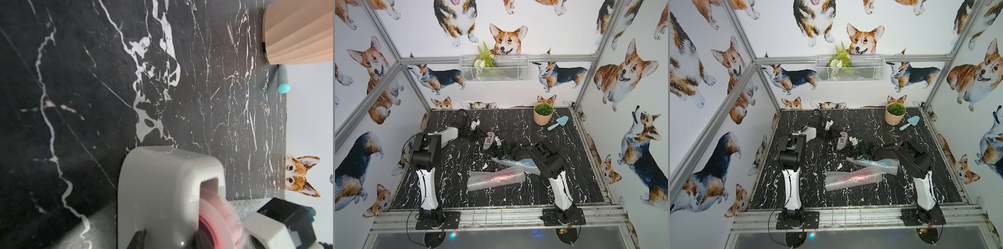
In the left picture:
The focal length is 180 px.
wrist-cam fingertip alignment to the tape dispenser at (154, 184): 8 mm left, then 27 mm up
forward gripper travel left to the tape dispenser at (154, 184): 12 mm
